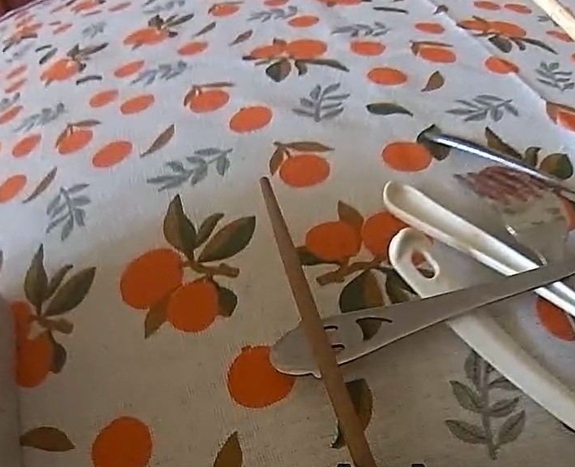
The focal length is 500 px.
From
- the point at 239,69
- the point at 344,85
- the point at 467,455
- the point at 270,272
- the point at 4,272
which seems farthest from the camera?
the point at 239,69

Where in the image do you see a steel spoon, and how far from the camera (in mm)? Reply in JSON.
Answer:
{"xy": [468, 300], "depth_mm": 146}

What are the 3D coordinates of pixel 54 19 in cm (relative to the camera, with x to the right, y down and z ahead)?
(-24.8, -23.5, 45.3)

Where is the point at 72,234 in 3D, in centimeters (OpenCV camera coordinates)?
(-9.4, -0.4, 20.7)

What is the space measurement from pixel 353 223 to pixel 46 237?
0.136 m

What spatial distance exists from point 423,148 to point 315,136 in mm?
49

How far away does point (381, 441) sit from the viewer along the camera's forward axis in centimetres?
12.8

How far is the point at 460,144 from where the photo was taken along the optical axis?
20.6cm

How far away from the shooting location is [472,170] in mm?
201

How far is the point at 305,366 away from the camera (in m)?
0.146

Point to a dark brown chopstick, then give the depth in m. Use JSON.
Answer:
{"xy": [309, 323], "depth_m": 0.152}

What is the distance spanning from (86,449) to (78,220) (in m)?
0.108

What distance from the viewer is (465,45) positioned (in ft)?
0.934

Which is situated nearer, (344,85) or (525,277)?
(525,277)

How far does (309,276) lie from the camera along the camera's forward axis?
0.171 metres

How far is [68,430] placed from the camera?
0.472 ft

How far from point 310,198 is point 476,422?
0.108 meters

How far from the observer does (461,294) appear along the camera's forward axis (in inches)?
5.82

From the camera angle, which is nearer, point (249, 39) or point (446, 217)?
point (446, 217)
